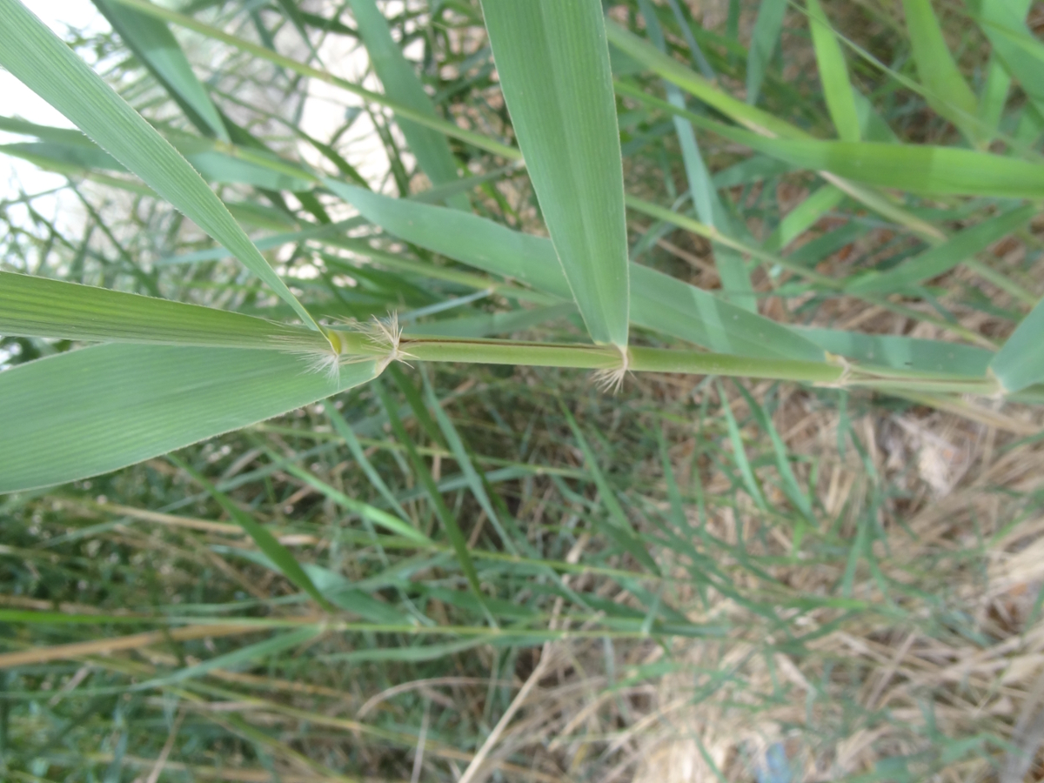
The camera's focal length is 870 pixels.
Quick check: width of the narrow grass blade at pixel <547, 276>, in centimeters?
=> around 1.5 cm
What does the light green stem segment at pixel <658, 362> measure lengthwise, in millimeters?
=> around 147 mm
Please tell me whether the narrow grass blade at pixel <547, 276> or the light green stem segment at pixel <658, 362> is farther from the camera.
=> the narrow grass blade
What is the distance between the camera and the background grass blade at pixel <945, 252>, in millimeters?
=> around 294 mm
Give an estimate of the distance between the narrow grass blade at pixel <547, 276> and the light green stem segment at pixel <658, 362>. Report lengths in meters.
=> around 0.058 m
